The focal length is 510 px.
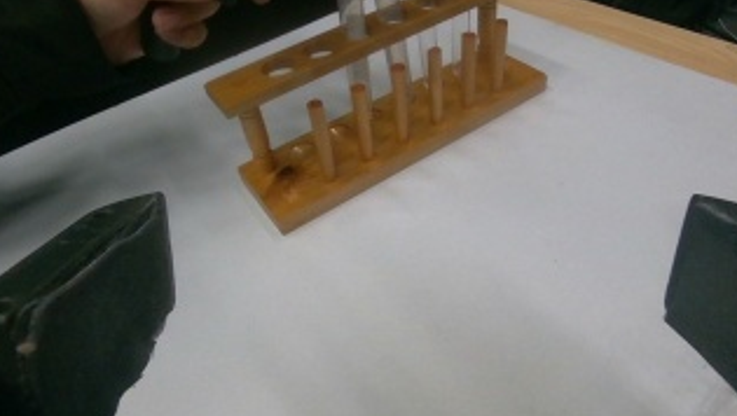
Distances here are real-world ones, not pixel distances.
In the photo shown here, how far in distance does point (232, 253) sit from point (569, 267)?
7.94 inches

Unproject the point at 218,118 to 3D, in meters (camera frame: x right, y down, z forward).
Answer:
(-0.129, -0.078, 0.435)

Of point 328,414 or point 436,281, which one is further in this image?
point 436,281

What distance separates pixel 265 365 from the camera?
26.5 centimetres

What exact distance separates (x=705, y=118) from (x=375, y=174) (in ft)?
0.78

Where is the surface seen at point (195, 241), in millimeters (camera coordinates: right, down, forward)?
(-114, 22, 333)

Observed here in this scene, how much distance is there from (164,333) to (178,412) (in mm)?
50

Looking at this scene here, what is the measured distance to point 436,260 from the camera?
0.982 feet

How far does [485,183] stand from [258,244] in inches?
6.05

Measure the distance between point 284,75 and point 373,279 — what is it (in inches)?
5.21

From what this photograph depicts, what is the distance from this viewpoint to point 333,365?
0.26m

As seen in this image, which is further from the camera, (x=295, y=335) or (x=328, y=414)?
(x=295, y=335)

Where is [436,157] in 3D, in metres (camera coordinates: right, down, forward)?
(0.048, -0.036, 0.362)

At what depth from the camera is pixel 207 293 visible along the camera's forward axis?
302 mm

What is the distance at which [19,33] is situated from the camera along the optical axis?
283 millimetres

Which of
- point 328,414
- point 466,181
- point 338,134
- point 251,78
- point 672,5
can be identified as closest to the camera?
point 328,414

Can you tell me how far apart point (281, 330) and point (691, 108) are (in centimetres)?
32.6

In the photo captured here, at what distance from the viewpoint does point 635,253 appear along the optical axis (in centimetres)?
28.5

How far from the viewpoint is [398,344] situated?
264mm

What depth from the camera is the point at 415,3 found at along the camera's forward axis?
35.0 centimetres

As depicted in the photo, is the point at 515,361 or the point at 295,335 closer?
the point at 515,361

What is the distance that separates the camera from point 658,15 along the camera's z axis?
1.45m

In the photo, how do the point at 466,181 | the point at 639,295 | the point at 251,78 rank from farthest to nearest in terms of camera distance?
the point at 466,181 > the point at 251,78 > the point at 639,295
